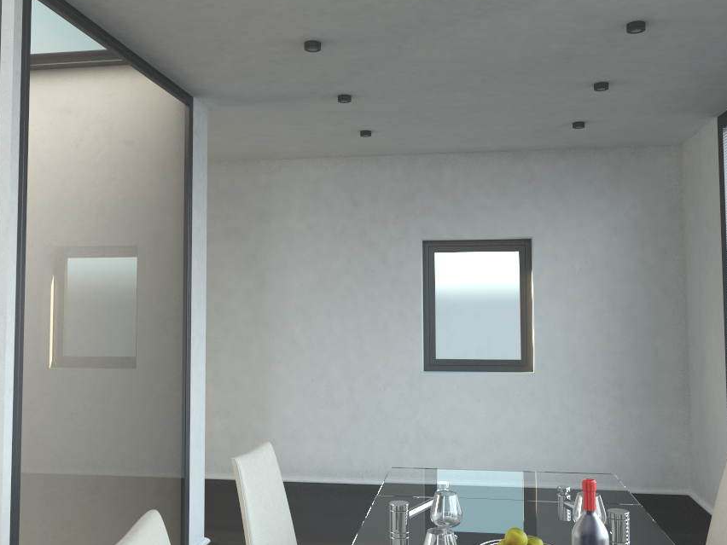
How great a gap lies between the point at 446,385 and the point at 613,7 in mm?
3604

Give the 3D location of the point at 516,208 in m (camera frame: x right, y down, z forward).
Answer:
(1.24, -0.52, 6.14)

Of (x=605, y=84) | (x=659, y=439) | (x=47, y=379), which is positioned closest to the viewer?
(x=47, y=379)

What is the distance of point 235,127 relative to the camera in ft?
17.3

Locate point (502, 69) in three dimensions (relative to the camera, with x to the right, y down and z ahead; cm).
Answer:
(74, -108, 403)

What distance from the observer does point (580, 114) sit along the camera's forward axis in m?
5.00

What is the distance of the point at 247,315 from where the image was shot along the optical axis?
6418 millimetres

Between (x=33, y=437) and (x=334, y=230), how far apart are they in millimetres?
3765

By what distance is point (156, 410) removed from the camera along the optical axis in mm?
3966

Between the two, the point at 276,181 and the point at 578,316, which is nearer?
the point at 578,316

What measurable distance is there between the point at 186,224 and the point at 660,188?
3750mm

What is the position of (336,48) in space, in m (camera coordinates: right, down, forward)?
(-0.13, -1.10, 3.68)

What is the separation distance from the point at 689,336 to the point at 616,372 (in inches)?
23.8

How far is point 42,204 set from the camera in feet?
9.55

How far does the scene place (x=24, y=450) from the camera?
279cm

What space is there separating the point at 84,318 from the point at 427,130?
3012 millimetres

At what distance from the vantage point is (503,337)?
20.7ft

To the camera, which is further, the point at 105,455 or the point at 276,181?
the point at 276,181

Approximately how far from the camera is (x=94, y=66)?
332 cm

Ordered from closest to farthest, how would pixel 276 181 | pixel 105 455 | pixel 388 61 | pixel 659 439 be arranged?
pixel 105 455, pixel 388 61, pixel 659 439, pixel 276 181

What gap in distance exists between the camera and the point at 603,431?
19.6 feet

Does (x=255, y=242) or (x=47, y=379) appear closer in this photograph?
(x=47, y=379)

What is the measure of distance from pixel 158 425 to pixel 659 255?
4047mm
